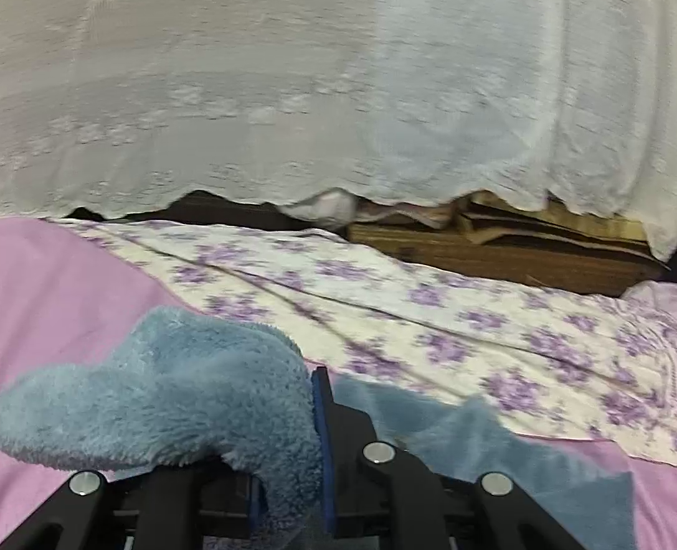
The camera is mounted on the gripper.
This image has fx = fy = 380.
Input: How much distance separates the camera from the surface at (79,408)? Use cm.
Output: Looks like 6.9 centimetres.
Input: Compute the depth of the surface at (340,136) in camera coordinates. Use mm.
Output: I'd estimate 534 millimetres.
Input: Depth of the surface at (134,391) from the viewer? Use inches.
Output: It's about 2.8 inches away.
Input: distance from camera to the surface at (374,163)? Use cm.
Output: Roughly 54.7 centimetres from the viewpoint.
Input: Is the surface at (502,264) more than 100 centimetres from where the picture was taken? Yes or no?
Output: No.
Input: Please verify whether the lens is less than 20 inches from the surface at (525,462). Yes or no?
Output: Yes.
